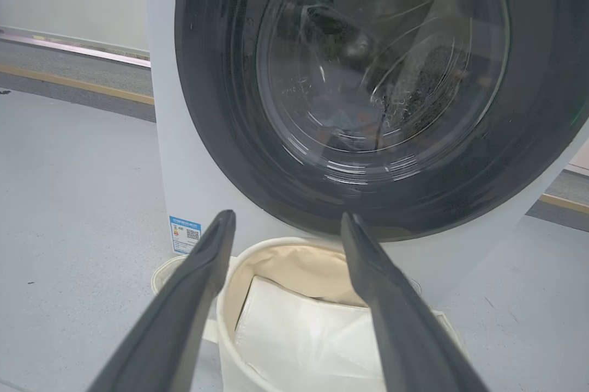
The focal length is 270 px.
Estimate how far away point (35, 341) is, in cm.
46.5
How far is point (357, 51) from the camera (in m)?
0.361
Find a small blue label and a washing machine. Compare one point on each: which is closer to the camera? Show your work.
Small blue label: pixel (185, 230), depth ≈ 57.7 cm
Washing machine: pixel (440, 113), depth ≈ 37.5 cm
Comparison: 37.5 < 57.7
Closer to the camera: washing machine
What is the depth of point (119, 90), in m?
1.253
